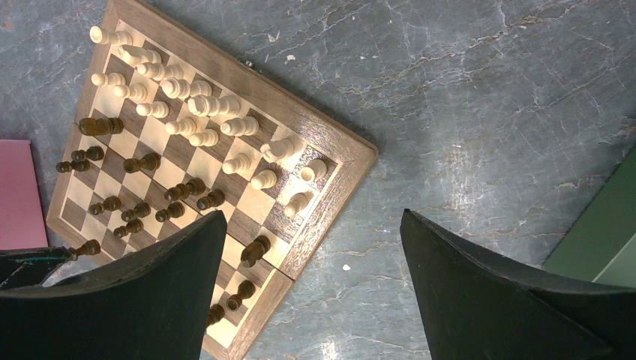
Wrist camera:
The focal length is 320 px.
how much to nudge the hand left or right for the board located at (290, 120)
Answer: 1.9 cm to the left
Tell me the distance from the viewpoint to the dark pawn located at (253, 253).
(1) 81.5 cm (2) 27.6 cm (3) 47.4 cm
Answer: (2) 27.6 cm
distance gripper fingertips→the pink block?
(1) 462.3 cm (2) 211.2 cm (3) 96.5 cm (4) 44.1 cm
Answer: (4) 44.1 cm
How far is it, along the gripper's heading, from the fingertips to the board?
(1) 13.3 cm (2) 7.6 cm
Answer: (1) 13.3 cm
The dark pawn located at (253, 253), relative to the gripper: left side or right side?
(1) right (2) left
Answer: (2) left
